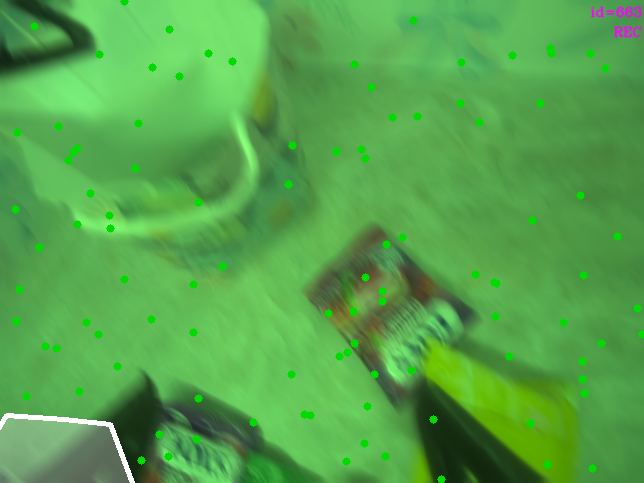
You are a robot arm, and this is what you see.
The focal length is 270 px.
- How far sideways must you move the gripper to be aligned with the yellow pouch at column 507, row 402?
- Close to 21.1cm right.
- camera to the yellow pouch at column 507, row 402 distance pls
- Roughly 25.6cm.
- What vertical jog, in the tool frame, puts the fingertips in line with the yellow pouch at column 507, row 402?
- I'd say 15.4cm down.
